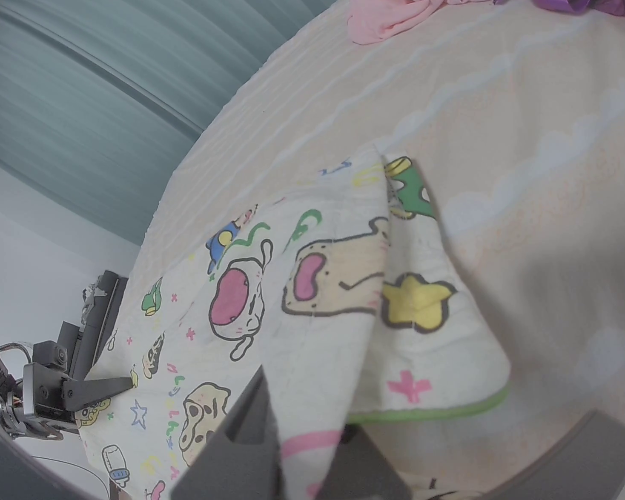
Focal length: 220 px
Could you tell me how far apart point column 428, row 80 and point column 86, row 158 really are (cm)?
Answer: 216.3 cm
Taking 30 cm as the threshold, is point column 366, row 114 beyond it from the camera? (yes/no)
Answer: no
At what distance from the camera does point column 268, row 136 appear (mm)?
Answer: 278 mm
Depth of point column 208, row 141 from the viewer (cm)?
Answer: 66.5 cm
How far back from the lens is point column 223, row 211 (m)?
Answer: 0.265 m
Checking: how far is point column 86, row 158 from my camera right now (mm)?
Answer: 1100 mm
